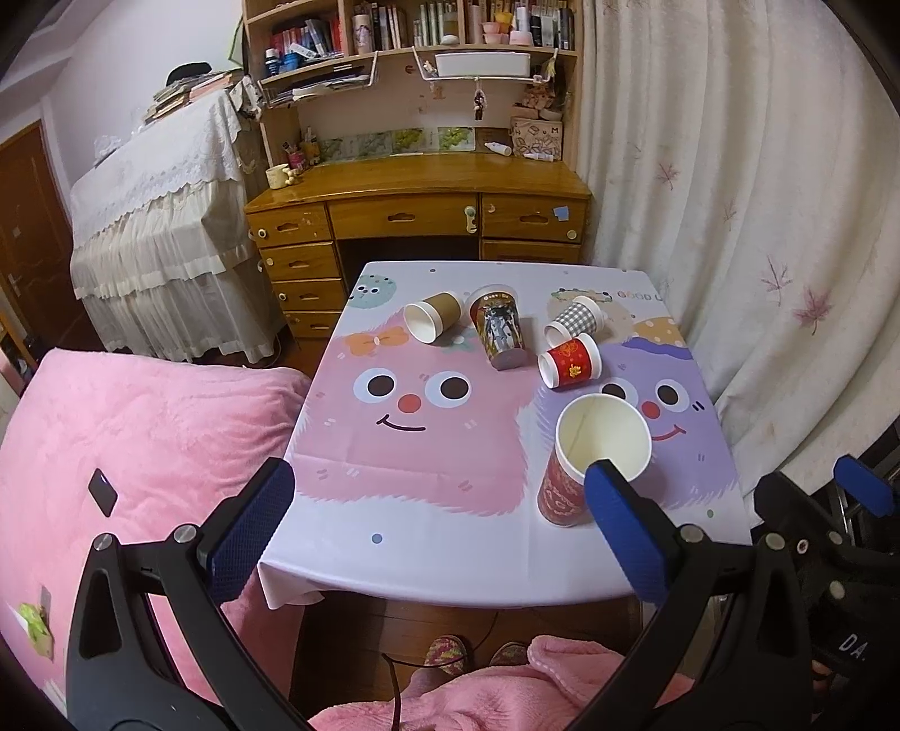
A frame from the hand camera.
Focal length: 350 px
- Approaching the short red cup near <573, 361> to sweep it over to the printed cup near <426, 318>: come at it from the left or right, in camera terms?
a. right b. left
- a.
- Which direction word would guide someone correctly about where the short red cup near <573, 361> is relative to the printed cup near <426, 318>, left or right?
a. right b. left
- a.
